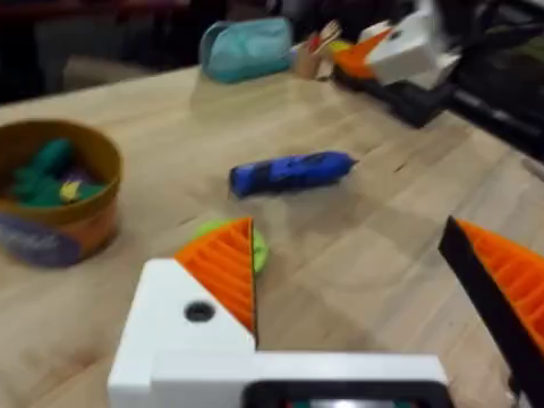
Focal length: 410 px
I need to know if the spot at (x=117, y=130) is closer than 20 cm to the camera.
no
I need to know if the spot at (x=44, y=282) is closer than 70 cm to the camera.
yes
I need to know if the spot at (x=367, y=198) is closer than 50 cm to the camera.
no
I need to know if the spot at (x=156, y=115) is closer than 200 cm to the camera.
yes
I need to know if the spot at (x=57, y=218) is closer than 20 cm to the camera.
no
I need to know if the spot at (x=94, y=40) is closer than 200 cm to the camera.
no
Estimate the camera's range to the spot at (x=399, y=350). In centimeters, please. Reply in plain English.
Looking through the camera, the spot at (x=399, y=350) is about 45.7 cm away.
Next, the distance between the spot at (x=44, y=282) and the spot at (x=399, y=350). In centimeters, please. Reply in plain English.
The estimated distance from the spot at (x=399, y=350) to the spot at (x=44, y=282) is 37.7 cm.
